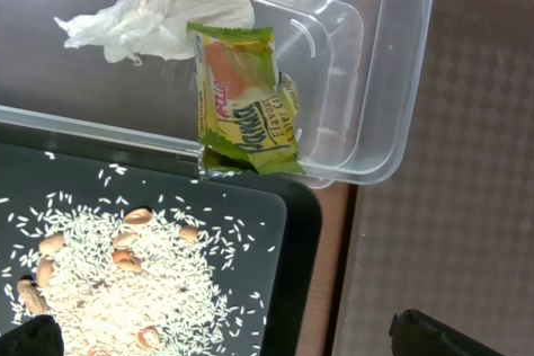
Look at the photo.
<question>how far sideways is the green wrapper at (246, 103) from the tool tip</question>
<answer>Approximately 1.2 cm to the right.</answer>
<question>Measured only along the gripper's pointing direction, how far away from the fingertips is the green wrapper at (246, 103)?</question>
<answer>Something like 11.5 cm.</answer>
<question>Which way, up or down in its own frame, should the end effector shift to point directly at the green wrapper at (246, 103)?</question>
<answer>You'd move up.</answer>
